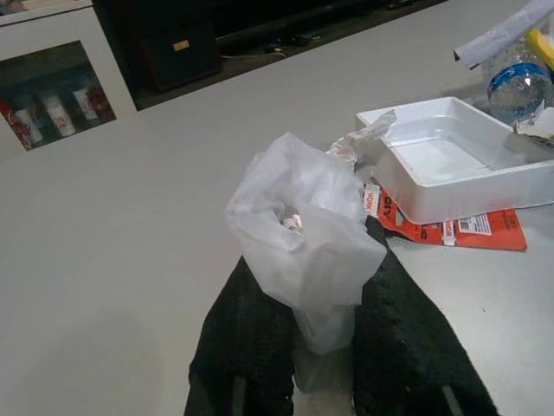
Pick the farther one: the crumpled white plastic bag at (303, 230) or the surface at (425, 191).
the surface at (425, 191)
distance from camera to the surface at (418, 293), in centimetres? No need to be exact.
6 cm
Give me the range from the camera to the surface at (386, 330). Report lengths in centimetres. No need to be exact.
6 cm
